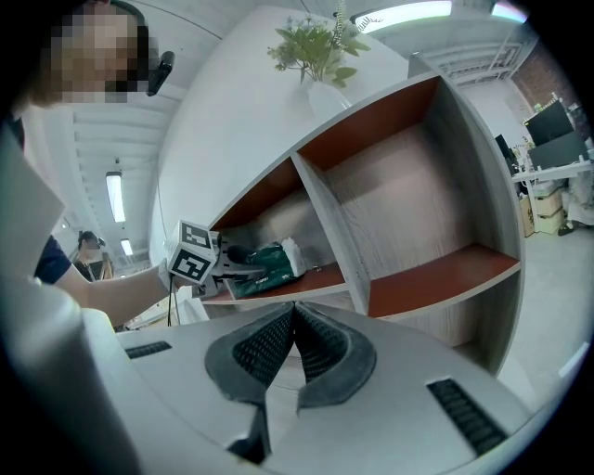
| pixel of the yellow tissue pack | No yellow tissue pack in this image |
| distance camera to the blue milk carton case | Blue milk carton case not found |
